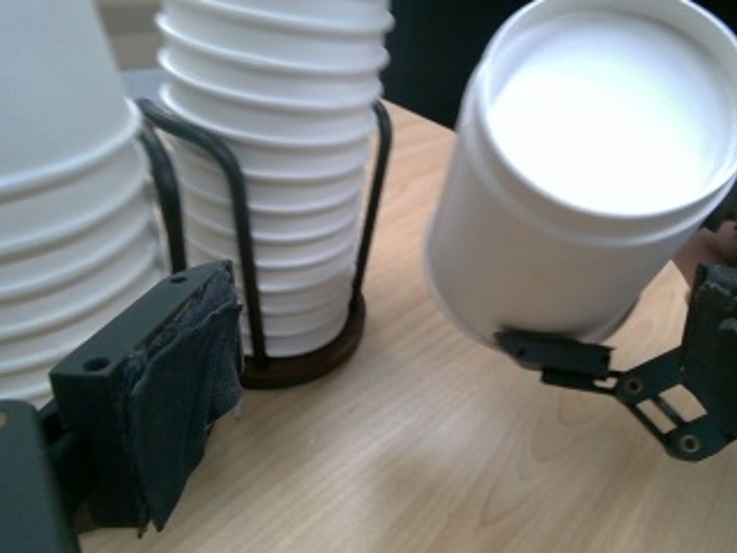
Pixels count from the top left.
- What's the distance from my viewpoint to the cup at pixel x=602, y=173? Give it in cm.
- It's roughly 12.3 centimeters from the lens.
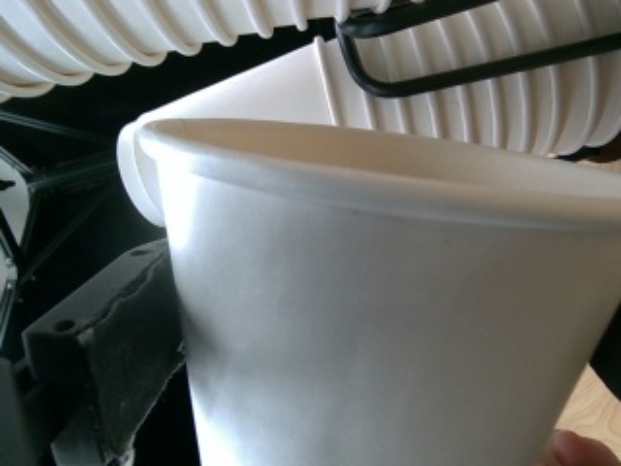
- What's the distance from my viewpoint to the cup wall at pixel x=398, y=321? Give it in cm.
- It's roughly 4.9 centimeters from the lens.
